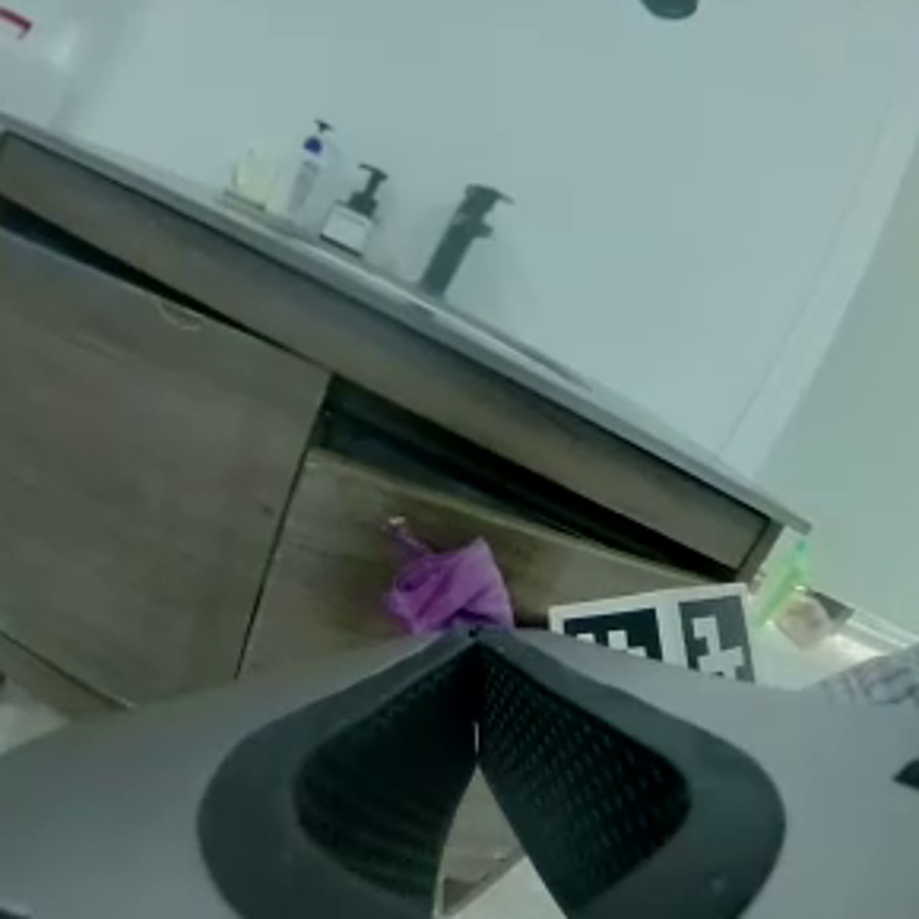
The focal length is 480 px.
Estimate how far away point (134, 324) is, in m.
0.333
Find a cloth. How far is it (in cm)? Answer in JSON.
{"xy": [451, 587], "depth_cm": 30.9}
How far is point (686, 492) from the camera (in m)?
0.346
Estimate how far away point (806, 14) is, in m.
0.657
